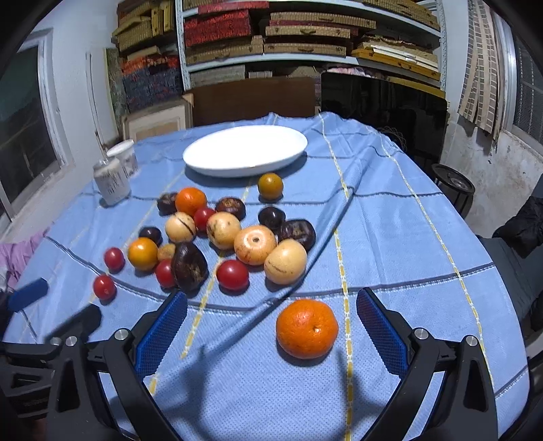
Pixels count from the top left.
Prompt: Could you estimate how far the spot at (171,311) is from the camera? Use mm. Answer in a sentence.
Response: I'd estimate 88 mm.

Prompt: Could you estimate how far the spot at (300,225) is from the camera? Use mm. Answer in a sentence.
Response: I'd estimate 228 mm.

Prompt: Could you estimate how far the spot at (204,71) is from the camera? Use mm. Answer in a sentence.
Response: I'd estimate 1078 mm.

Prompt: Could you estimate how far the spot at (231,148) is from the camera? Use mm. Answer in a sentence.
Response: I'd estimate 456 mm.

Prompt: Could you estimate how far the spot at (406,293) is from the camera? Use mm. Answer in a sentence.
Response: I'd estimate 177 mm.

